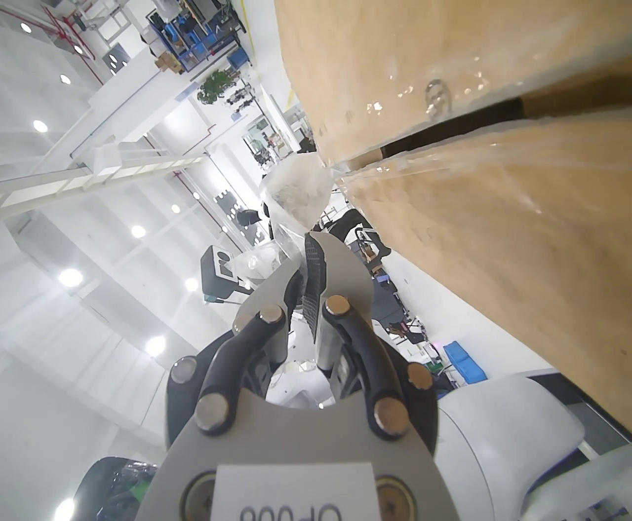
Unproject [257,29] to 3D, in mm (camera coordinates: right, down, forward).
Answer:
(-745, -3084, 3213)

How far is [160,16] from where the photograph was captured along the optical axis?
353.0 centimetres

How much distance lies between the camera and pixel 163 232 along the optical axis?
5359 millimetres

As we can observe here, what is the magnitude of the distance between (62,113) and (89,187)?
1.518m

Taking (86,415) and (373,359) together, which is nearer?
(373,359)

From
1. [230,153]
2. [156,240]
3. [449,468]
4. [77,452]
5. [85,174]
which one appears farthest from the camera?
[230,153]

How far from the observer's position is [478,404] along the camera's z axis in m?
0.389

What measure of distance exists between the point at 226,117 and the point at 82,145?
3234 millimetres

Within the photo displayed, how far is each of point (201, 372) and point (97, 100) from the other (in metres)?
6.304

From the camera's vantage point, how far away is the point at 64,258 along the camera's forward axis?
367.7cm

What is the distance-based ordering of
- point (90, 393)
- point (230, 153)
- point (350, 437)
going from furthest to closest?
point (230, 153), point (90, 393), point (350, 437)

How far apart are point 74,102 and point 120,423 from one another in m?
5.972

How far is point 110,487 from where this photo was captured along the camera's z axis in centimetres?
36.7

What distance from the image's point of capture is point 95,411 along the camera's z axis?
10.194 ft

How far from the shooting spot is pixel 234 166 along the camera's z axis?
262.48 inches

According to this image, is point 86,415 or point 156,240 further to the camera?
point 156,240

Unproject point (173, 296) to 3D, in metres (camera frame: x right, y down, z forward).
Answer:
(-2.774, 0.988, 4.719)

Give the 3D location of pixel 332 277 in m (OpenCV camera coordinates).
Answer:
(0.009, 0.012, 0.098)

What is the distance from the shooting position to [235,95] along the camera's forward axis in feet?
18.487

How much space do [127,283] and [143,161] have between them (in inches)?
116.06

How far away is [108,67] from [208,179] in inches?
128.62

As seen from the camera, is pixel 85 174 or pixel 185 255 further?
pixel 185 255

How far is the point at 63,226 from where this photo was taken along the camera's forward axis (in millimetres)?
3635
